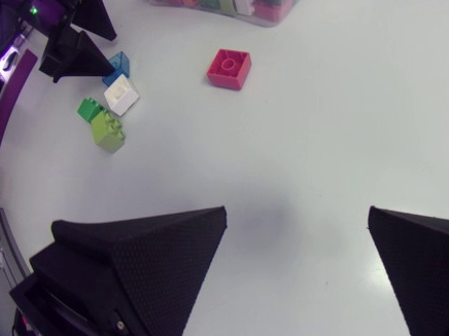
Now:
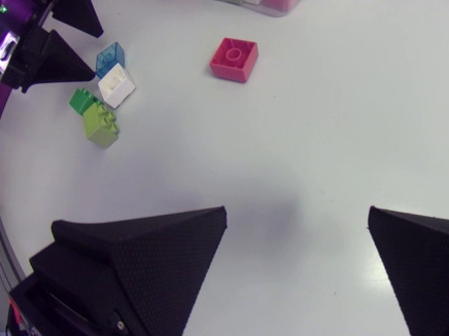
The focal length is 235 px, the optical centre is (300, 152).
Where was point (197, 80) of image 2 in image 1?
[195, 89]
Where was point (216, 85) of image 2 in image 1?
[213, 93]
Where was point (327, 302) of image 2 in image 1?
[320, 292]
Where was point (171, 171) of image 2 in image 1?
[174, 172]
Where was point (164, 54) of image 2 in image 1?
[165, 65]
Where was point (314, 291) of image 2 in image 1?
[307, 281]
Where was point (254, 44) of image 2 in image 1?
[247, 54]
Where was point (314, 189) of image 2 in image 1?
[304, 185]
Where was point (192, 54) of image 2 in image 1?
[190, 65]
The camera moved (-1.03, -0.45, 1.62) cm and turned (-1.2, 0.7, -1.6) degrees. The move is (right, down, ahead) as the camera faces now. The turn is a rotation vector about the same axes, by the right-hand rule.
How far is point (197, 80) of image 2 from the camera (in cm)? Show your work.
In image 1: (195, 89)
Lens distortion: too large to triangulate
Depth ≈ 19.4 cm
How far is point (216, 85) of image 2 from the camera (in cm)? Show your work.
In image 1: (213, 93)
Lens distortion: too large to triangulate
Depth ≈ 19.4 cm
